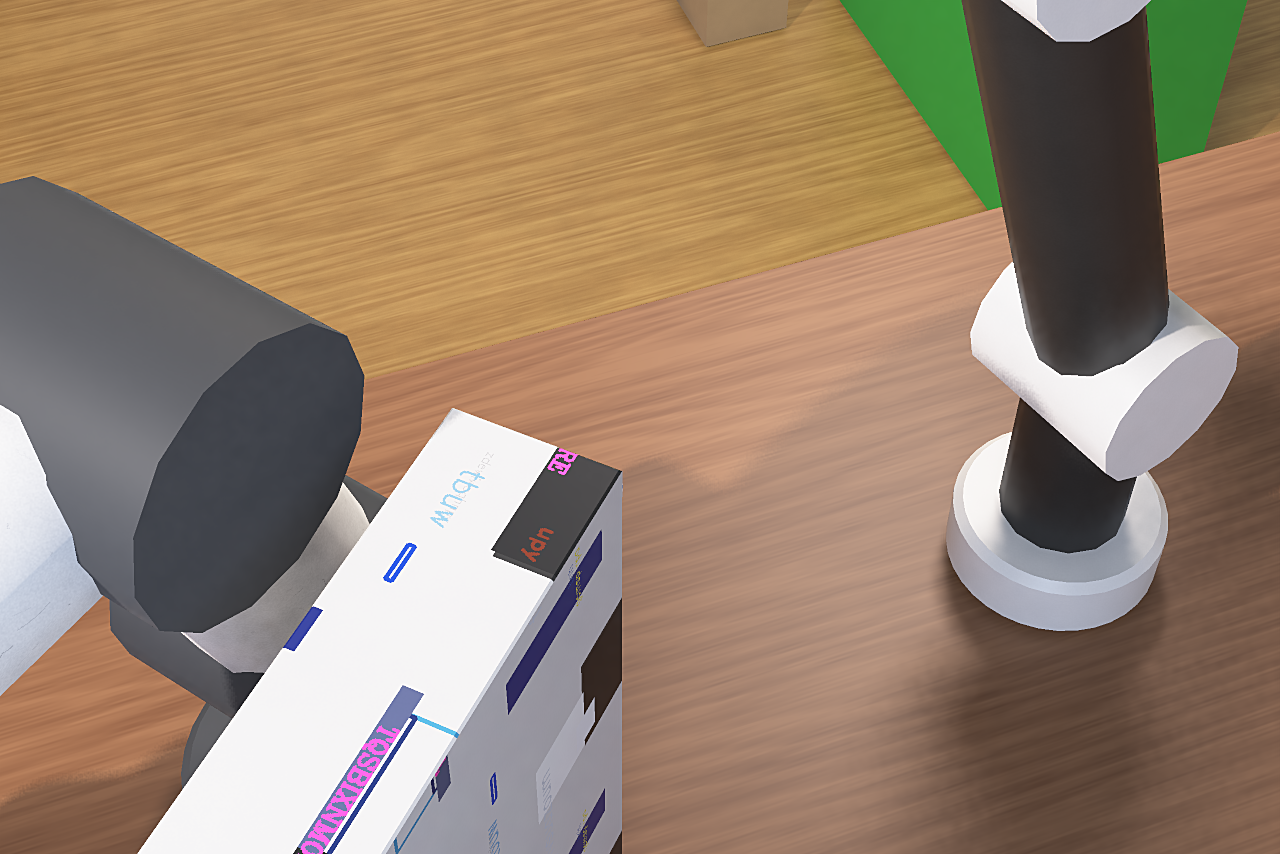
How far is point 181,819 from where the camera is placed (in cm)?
51.2

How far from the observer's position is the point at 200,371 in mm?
538

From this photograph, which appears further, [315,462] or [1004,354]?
[1004,354]

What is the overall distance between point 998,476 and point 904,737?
0.429ft

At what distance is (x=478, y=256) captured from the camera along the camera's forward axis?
6.450ft

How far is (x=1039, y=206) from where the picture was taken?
0.708 m

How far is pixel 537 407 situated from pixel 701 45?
124.5cm

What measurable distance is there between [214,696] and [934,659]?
0.333 metres

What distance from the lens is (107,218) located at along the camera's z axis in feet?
1.930

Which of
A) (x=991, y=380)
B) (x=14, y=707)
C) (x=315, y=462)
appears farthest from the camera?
(x=991, y=380)

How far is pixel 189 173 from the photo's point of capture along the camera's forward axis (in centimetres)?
203.9

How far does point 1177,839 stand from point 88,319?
51.6cm

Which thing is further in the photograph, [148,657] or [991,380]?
[991,380]

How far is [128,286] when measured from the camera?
1.832 feet

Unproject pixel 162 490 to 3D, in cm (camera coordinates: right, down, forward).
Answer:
(-12.5, 1.7, 53.7)

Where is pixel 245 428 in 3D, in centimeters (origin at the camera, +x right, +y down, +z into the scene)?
(-10.8, 0.0, 55.9)

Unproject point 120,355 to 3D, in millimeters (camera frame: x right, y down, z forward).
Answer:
(-138, -19, 543)

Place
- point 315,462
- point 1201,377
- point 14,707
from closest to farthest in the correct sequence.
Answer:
point 315,462 < point 1201,377 < point 14,707

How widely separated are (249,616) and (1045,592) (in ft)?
1.252

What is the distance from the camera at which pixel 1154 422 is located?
81.7cm

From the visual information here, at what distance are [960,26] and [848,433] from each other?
1.058m

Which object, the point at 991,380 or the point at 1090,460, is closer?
the point at 1090,460

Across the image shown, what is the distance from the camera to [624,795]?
2.819 ft
